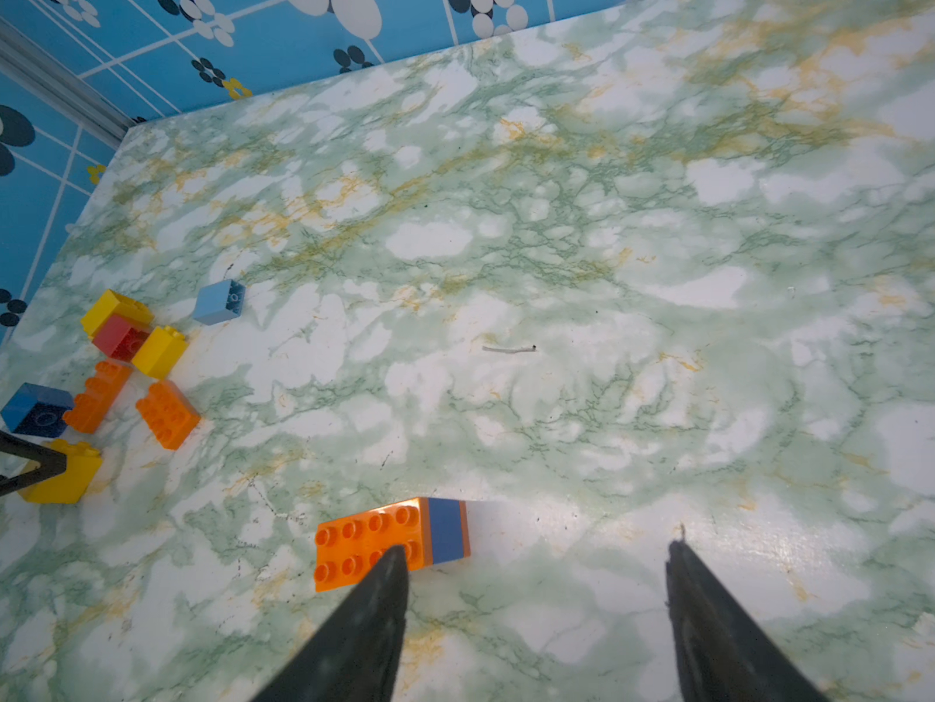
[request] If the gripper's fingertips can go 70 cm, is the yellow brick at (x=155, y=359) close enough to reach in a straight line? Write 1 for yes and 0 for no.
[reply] 1
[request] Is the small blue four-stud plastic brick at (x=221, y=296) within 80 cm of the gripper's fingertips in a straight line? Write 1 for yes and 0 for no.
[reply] 1
